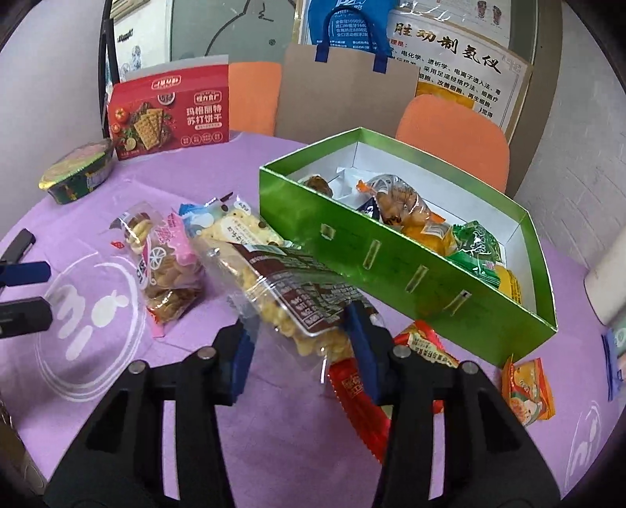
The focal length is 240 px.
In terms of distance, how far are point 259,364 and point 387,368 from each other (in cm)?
9.9

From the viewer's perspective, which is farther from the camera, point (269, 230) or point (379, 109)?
point (379, 109)

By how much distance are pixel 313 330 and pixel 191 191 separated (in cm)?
25.2

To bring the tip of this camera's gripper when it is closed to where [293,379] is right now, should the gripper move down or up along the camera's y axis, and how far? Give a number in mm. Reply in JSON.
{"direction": "down", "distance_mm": 49}

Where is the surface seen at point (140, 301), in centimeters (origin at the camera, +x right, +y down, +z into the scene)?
(-13.1, 4.6, 16.0)

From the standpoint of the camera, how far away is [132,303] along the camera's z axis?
0.16 metres

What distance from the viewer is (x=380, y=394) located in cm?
6.2

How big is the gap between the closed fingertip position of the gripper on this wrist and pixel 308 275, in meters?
0.02

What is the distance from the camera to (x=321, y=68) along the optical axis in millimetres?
580

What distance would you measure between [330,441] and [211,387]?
3.74 inches

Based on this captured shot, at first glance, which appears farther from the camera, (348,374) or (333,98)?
(333,98)

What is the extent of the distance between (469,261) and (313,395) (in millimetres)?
148

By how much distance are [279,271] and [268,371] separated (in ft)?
0.23

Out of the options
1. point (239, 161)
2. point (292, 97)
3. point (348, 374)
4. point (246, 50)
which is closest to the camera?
point (348, 374)

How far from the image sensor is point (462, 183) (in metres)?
0.26

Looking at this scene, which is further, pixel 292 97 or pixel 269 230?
pixel 292 97

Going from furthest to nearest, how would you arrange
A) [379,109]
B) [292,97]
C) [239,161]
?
1. [292,97]
2. [379,109]
3. [239,161]

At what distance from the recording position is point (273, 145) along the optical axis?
15.55 inches

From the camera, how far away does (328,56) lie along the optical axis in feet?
1.80

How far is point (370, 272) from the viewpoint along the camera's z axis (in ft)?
0.58

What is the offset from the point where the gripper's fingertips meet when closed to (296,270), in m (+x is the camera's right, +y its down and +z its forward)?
(-0.004, -0.023, 0.000)

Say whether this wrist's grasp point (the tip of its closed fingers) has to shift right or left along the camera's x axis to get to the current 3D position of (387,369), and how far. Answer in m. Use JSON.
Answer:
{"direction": "right", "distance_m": 0.027}

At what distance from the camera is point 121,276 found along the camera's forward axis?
173mm

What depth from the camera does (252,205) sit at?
0.861ft

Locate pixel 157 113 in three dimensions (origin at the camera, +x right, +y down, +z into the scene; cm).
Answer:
(-24.7, -22.7, 31.2)

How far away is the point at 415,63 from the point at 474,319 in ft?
3.06

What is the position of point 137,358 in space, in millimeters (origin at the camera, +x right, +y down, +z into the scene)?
(-117, 81, 128)
